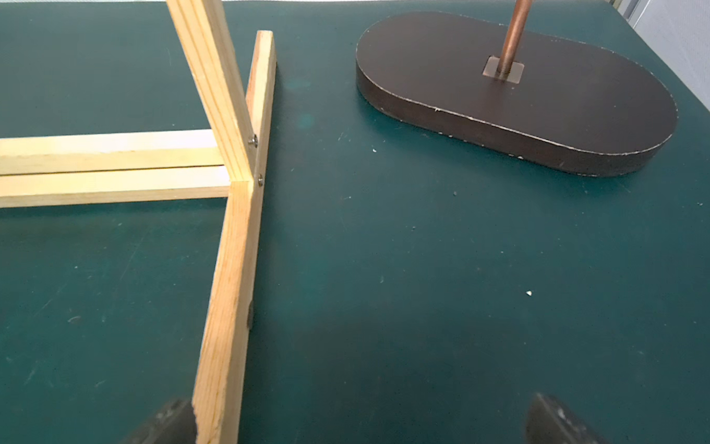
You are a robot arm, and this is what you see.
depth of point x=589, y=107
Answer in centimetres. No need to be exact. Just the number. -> 24
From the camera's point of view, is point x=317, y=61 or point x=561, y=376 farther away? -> point x=317, y=61
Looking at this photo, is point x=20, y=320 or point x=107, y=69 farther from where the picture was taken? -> point x=107, y=69
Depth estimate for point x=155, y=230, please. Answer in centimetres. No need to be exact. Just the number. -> 20
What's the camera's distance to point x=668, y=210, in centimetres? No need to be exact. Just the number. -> 22
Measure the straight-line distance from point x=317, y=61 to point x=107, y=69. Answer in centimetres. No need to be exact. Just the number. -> 18
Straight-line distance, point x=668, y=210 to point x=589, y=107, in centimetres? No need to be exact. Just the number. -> 8
